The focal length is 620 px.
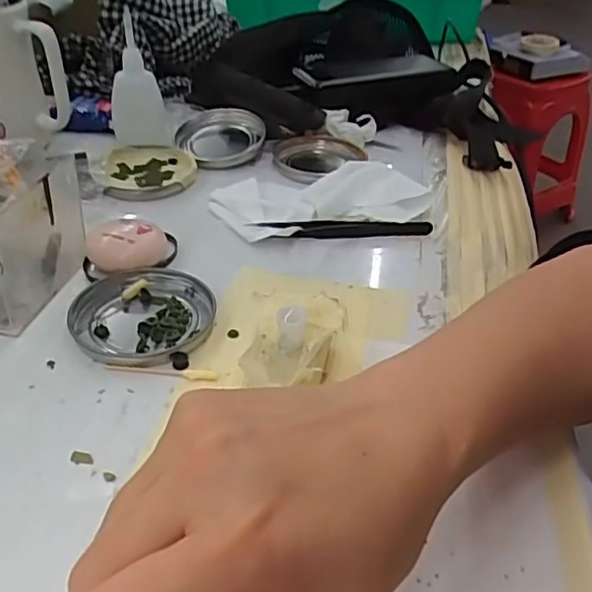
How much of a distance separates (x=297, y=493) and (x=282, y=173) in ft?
1.27

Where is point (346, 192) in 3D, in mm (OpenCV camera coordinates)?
(38, -77, 467)

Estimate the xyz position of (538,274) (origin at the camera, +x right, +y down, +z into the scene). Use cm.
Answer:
(12.2, -1.1, 31.3)

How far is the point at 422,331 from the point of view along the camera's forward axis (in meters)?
0.36

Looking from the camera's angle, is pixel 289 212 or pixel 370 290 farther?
pixel 289 212

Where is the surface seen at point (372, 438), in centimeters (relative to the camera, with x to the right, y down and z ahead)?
(2.3, 4.2, 18.6)

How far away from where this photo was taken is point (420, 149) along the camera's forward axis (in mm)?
579

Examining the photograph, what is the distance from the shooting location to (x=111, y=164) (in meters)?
0.50

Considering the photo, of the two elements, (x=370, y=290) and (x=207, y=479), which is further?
(x=370, y=290)

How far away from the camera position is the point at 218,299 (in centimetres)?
36.9

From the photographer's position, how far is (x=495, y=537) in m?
0.26

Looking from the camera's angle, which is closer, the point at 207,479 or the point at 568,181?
the point at 207,479

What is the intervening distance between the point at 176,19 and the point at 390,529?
628mm

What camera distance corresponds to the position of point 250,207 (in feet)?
1.51

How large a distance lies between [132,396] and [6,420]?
5.8 centimetres

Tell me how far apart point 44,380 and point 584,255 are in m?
0.28

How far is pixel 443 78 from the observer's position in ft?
2.10

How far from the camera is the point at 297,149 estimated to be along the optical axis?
1.836ft

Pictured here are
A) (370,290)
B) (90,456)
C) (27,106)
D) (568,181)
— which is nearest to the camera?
(90,456)

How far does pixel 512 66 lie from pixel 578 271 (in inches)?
67.68

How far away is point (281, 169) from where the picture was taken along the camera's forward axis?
51.6 centimetres

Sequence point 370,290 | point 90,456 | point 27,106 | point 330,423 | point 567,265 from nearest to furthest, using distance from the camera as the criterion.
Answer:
1. point 330,423
2. point 90,456
3. point 567,265
4. point 370,290
5. point 27,106

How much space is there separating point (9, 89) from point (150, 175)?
12.3 centimetres
